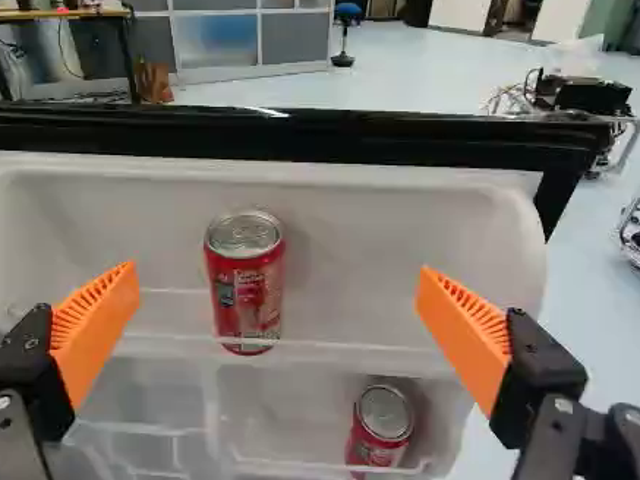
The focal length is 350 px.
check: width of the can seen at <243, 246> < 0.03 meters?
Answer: No.
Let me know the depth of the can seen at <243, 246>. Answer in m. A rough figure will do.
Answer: Approx. 0.23 meters.
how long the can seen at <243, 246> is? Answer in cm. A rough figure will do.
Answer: Approx. 9 centimeters.
